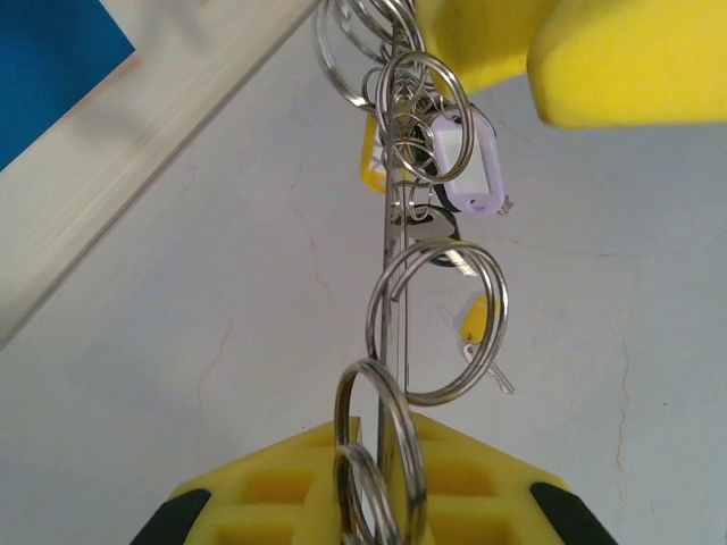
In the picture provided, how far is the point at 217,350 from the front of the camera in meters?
0.45

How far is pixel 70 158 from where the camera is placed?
581mm

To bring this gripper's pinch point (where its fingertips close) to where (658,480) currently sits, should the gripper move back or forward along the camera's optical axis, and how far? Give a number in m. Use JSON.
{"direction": "forward", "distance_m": 0.195}

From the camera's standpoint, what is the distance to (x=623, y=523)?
0.28 metres

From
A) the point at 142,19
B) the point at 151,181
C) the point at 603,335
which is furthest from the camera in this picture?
the point at 151,181

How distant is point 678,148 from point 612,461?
11.94 inches

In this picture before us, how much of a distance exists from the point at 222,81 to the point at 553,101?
0.77 meters

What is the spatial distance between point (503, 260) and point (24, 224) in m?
0.58

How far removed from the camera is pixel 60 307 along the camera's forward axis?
0.56 m

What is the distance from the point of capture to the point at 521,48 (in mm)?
95

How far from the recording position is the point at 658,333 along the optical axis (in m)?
0.34

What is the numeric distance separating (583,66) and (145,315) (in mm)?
533

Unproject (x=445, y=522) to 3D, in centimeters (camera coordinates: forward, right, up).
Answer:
(5.9, 1.1, -3.3)

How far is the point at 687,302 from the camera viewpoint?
342 mm

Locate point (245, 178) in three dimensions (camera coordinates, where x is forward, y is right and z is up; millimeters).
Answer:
(590, -156, 123)

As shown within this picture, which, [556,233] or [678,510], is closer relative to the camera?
[678,510]

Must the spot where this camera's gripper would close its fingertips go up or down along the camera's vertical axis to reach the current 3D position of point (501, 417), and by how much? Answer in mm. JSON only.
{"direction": "down", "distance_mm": 75}

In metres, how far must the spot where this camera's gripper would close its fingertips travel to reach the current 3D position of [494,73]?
0.08

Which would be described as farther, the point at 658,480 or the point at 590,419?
the point at 590,419

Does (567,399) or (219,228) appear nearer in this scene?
(567,399)

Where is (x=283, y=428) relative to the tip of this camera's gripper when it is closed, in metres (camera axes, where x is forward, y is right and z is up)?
(0.291, -0.071, -0.100)

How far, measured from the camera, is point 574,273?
38.4 centimetres

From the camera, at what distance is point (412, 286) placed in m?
0.42

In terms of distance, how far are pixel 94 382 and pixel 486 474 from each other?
52.0 cm

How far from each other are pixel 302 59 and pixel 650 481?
0.70m

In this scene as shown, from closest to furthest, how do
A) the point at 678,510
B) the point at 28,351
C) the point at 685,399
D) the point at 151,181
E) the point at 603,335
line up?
the point at 678,510, the point at 685,399, the point at 603,335, the point at 28,351, the point at 151,181

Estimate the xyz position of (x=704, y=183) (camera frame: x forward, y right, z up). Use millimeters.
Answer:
(393, 303, 79)
